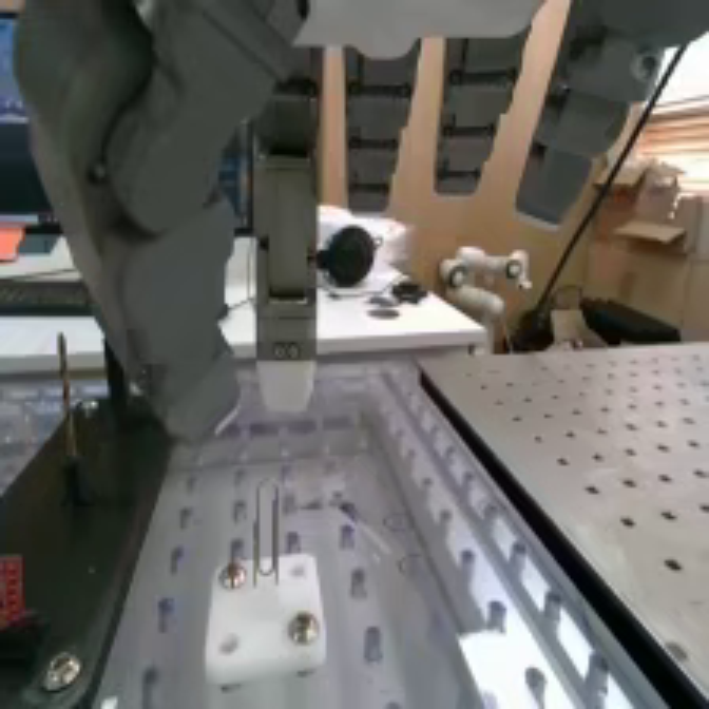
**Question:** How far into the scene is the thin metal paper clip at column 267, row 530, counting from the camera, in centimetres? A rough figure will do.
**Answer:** Around 20 centimetres

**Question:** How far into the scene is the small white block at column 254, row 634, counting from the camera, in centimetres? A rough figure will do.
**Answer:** Around 14 centimetres

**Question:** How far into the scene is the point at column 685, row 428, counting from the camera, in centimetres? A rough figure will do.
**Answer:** Around 30 centimetres

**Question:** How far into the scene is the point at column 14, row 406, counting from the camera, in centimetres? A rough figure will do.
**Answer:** Around 29 centimetres

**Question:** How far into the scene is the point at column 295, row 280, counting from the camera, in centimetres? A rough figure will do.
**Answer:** Around 12 centimetres

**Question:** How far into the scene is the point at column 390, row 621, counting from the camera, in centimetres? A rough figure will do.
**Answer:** Around 16 centimetres

